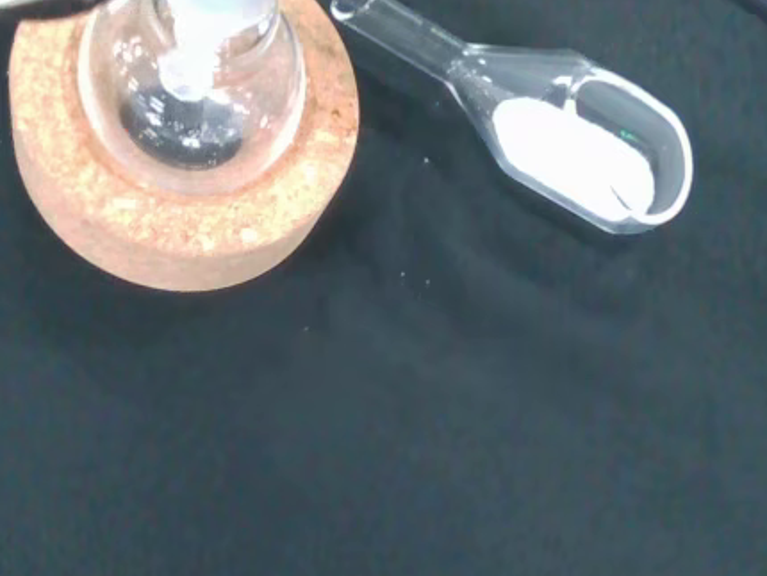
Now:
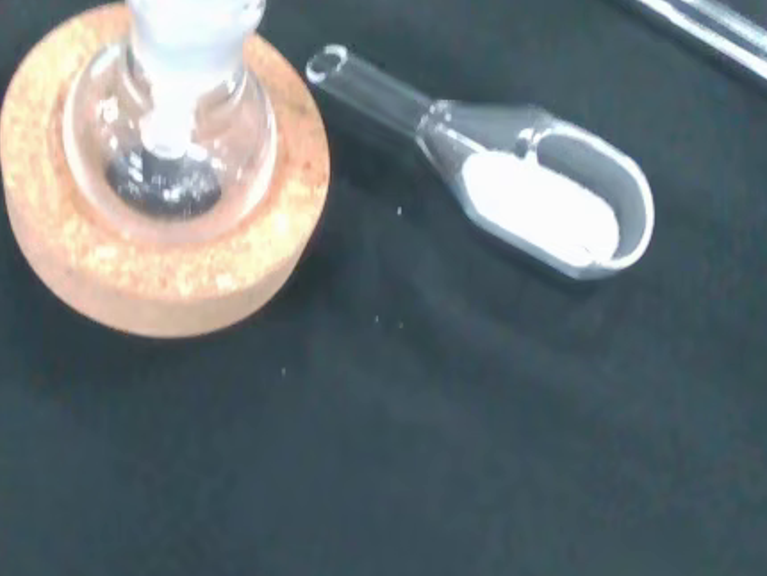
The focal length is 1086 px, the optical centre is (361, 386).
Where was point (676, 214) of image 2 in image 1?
[712, 167]
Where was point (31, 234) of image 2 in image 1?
[43, 182]
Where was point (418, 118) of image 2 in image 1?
[449, 61]
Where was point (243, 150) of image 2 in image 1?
[270, 96]
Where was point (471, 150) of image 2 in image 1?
[504, 96]
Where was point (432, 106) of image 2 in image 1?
[465, 49]
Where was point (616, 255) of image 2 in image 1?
[651, 210]
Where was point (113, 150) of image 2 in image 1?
[132, 93]
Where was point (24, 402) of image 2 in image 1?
[35, 358]
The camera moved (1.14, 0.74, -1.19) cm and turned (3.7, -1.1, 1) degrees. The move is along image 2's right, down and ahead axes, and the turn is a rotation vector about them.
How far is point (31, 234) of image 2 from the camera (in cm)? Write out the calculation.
Same point in image 1: (43, 182)
Lens distortion: small
Without the rotation = (43, 182) rotated by (-3.7, 1.1, -1) degrees = (66, 260)
Shift in x = 66 − 31 = 35 px
Pixels from centre = 66 − 361 = -295 px
Depth = (focal length × move right − pixels from centre × move ahead) / shift = (1086 × 1.14 − (-295) × (-1.19)) / 35 = (1238.04 − 351.05) / 35 = 886.99 / 35 = 25.3 cm
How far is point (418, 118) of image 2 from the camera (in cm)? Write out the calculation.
Same point in image 1: (449, 61)
Lens distortion: small
Without the rotation = (449, 61) rotated by (-3.7, 1.1, -1) degrees = (463, 134)
Shift in x = 463 − 418 = 45 px
Pixels from centre = 463 − 361 = 102 px
Depth = (focal length × move right − pixels from centre × move ahead) / shift = (1086 × 1.14 − 102 × (-1.19)) / 45 = (1238.04 − (-121.38)) / 45 = 1359.42 / 45 = 30.2 cm
